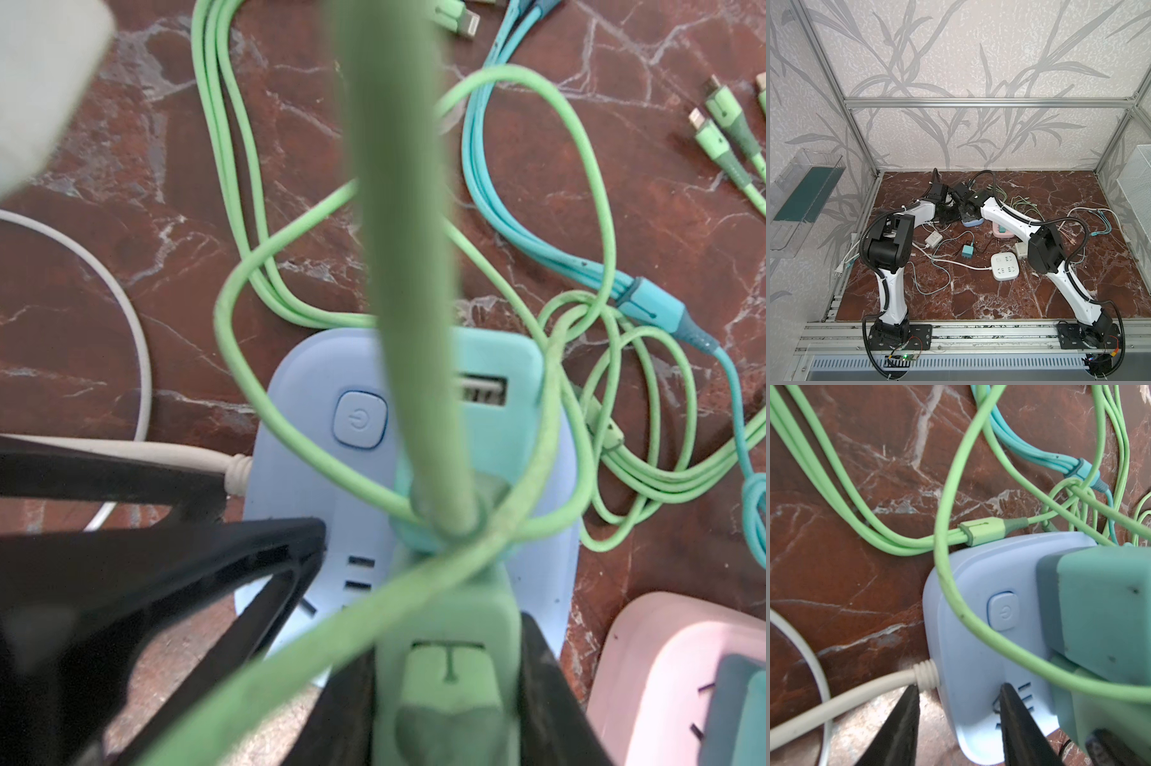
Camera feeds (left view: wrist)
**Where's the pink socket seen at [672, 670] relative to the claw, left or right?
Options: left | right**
right

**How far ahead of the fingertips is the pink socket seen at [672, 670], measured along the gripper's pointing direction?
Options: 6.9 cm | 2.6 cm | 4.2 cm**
2.6 cm

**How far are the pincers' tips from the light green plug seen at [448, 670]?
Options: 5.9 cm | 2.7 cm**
2.7 cm

